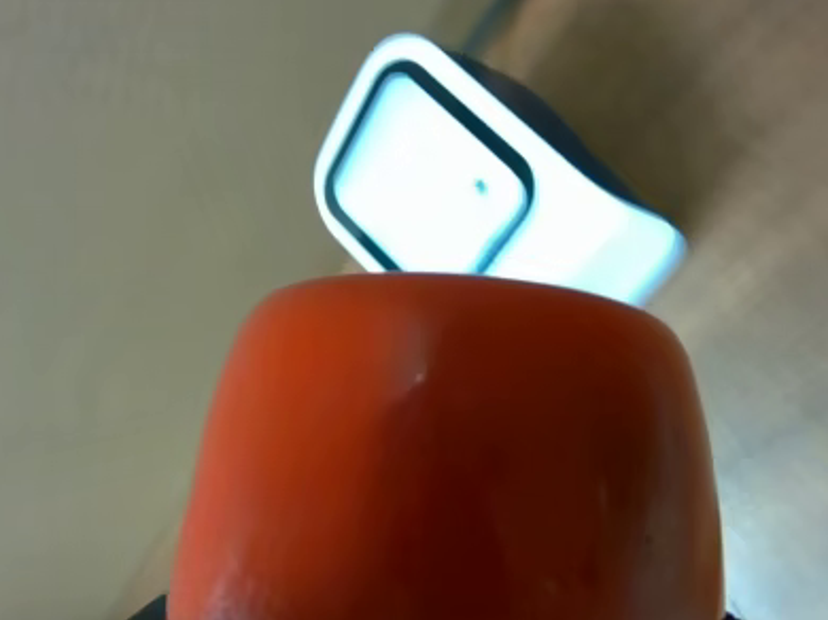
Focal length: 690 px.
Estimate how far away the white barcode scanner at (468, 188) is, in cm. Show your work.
Actual size ≈ 14.4 cm
Opposite edges: (333, 121), (658, 283)
Apparent size = √((658 − 333)² + (283 − 121)²) = 363 px
Depth = focal length × actual size / apparent size = 690 × 14.4 / 363 = 27.4 cm
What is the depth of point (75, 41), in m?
0.252
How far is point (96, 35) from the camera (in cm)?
25.4
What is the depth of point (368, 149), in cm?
27.2
